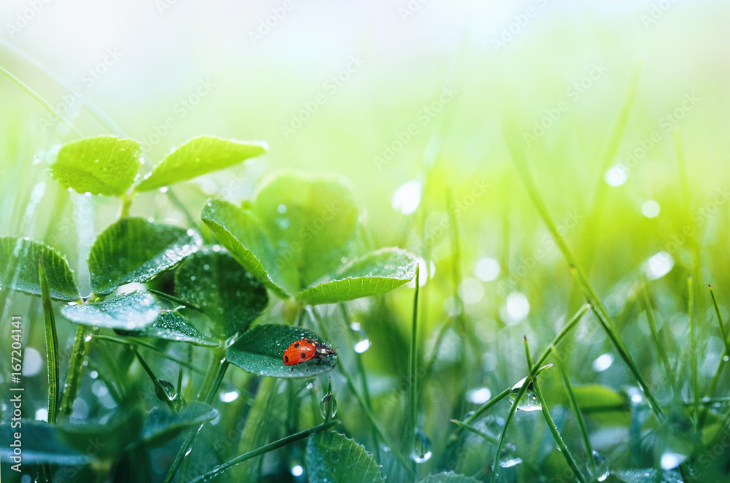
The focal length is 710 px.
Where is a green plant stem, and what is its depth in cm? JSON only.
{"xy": [577, 270], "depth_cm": 9.0}
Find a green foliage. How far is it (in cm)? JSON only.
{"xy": [307, 241], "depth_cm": 9.5}
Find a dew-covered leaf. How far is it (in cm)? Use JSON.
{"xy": [200, 159], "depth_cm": 8.4}
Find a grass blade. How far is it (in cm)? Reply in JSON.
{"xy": [50, 346], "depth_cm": 7.3}
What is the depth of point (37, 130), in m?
0.112
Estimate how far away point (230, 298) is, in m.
0.084
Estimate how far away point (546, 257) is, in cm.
12.9
